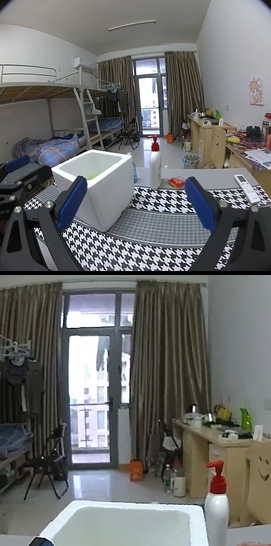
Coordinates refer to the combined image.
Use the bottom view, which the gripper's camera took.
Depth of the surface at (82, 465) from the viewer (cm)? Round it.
415

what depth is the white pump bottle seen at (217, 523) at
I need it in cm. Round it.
42

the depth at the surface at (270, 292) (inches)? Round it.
88

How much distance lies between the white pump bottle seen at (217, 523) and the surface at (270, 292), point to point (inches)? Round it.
98

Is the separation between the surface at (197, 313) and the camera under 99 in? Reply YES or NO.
NO.

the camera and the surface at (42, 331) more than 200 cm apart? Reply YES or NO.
YES.

